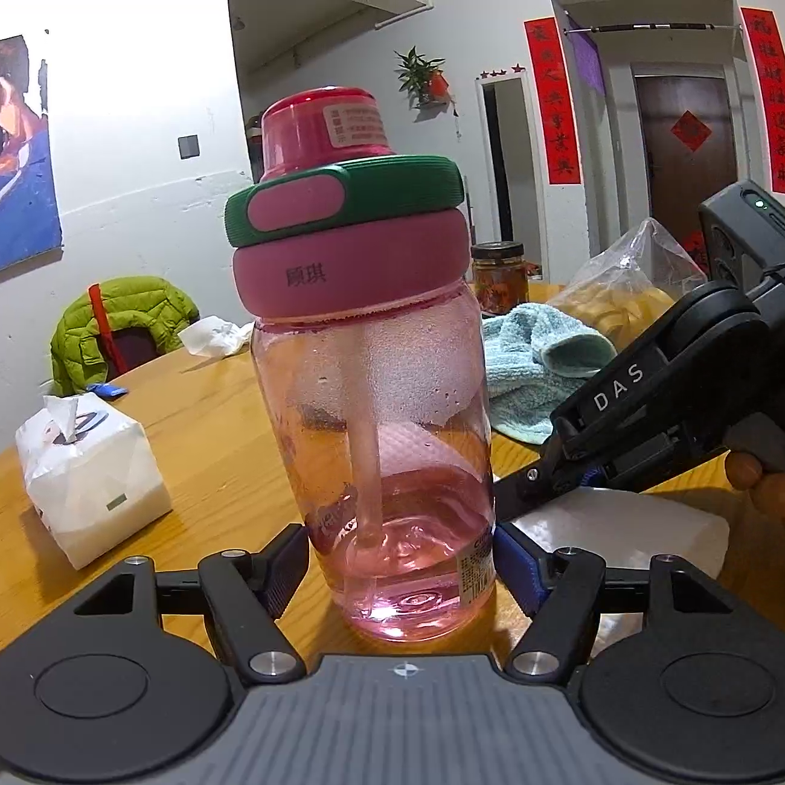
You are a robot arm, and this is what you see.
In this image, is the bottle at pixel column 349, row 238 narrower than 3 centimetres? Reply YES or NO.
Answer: NO
